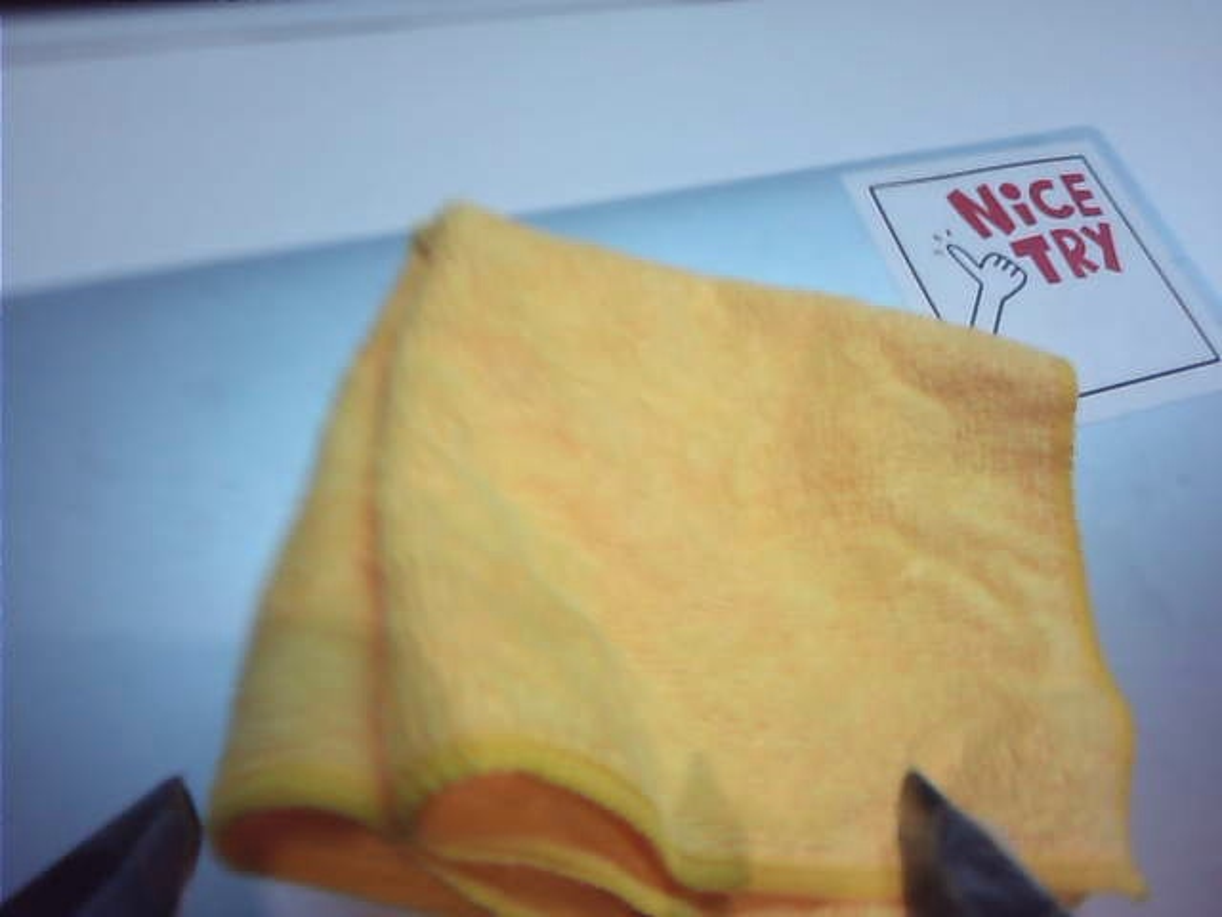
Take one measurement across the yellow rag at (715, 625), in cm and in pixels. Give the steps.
Actual size ≈ 18.3 cm
Opposite edges: (297, 523), (1131, 727)
Apparent size = √((1131 - 297)² + (727 - 523)²) = 859 px
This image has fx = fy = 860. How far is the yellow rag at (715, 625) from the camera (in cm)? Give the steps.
Depth = focal length × actual size / apparent size = 860 × 18.3 / 859 = 18.3 cm
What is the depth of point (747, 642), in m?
0.181
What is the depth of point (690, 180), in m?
0.260
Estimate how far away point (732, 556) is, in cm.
18.9
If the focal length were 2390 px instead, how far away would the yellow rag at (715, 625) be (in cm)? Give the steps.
Depth = focal length × actual size / apparent size = 2390 × 18.3 / 859 = 50.9 cm
